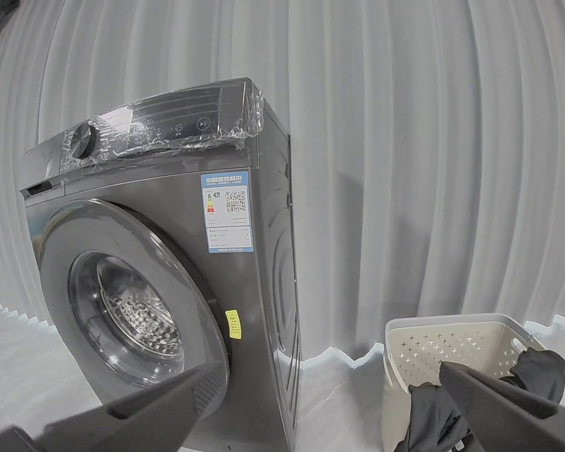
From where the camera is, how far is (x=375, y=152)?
66.1 centimetres

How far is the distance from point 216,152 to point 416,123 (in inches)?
25.31

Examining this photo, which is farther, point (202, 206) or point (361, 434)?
point (361, 434)

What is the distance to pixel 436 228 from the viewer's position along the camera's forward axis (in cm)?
64.9

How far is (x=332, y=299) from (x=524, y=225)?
0.824 m

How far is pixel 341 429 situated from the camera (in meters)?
0.526

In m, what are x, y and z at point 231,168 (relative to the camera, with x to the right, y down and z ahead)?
(-0.070, -0.077, 0.311)

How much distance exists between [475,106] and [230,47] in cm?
85.0

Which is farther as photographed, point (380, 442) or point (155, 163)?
point (380, 442)

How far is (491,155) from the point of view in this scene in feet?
1.874

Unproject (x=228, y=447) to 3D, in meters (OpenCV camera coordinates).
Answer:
(-0.170, 0.568, 0.450)

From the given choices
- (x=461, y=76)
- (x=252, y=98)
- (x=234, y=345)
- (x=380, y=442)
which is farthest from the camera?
(x=461, y=76)

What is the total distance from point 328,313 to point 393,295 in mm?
265

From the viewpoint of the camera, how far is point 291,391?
1.660ft

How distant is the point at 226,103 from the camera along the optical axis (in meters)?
0.294

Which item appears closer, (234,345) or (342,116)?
(234,345)

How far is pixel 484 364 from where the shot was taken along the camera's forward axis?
448mm

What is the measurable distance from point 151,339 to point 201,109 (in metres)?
0.533

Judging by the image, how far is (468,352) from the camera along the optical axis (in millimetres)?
469

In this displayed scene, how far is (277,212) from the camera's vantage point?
480mm

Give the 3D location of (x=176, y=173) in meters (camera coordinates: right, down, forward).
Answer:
(-0.151, -0.075, 0.321)

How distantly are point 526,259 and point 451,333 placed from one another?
58.7 centimetres

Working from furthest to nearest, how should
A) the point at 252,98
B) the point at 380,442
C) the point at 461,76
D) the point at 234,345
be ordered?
the point at 461,76
the point at 380,442
the point at 234,345
the point at 252,98
